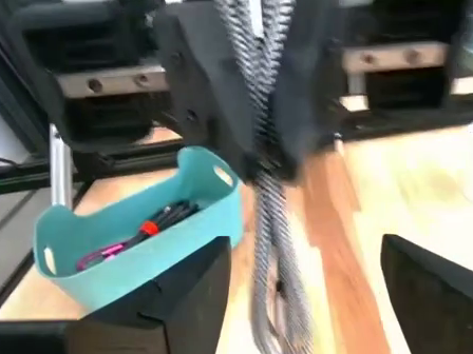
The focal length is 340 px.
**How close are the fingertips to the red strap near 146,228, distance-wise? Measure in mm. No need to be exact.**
Around 326 mm to the red strap near 146,228.

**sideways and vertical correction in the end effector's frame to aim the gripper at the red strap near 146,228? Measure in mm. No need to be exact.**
Go 162 mm to the left and 123 mm down.

